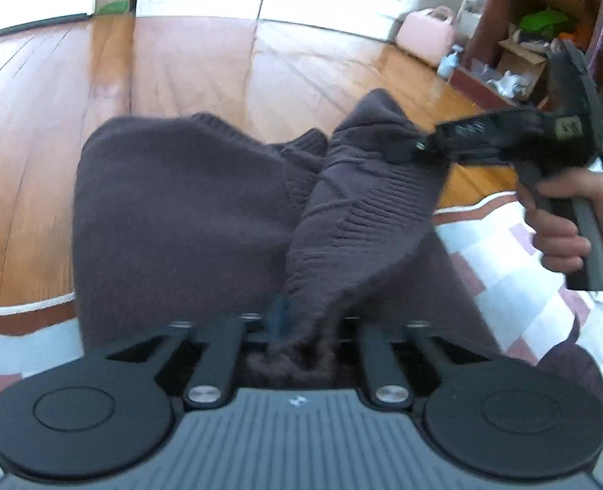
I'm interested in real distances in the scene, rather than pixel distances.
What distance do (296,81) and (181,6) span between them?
71.3 cm

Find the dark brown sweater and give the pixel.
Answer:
(190,220)

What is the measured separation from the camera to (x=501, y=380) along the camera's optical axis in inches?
2.53

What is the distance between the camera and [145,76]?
39.2 centimetres

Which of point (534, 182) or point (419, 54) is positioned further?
point (419, 54)

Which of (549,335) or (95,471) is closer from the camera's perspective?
(95,471)

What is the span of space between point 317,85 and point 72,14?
2.712ft

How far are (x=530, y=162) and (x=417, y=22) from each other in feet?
4.28

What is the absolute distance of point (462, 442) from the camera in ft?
0.16

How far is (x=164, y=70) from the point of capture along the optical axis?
423 mm

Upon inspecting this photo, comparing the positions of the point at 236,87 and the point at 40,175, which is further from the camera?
the point at 236,87

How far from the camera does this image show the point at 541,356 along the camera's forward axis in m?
0.27

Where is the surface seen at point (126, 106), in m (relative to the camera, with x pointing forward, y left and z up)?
(0.328, 0.217, 0.173)

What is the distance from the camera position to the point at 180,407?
0.06 metres

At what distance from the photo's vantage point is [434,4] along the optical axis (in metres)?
1.15

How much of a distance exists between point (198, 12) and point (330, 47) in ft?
1.62

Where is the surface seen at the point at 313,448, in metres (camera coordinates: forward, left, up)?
(0.052, -0.002, -0.039)

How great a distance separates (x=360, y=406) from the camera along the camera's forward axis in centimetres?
6.3
